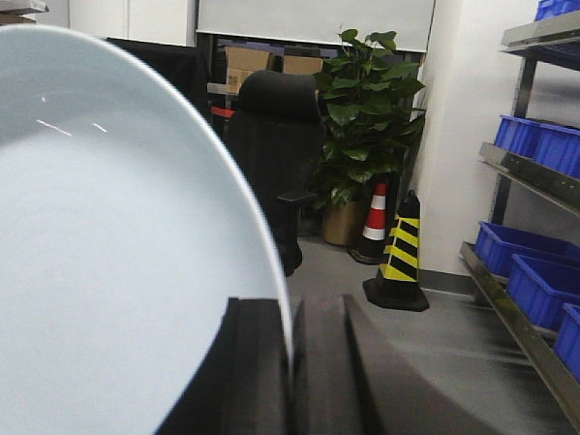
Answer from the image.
From the lens, the point at (x=528, y=180) is about 1.85 m away.
From the lens, the point at (x=381, y=361) is about 0.09 m away.
From the lens, the point at (x=525, y=82) is about 2.29 m away.
From the lens, the point at (x=276, y=188) is about 2.00 m away.
From the lens, the point at (x=13, y=274) is about 0.17 m away.
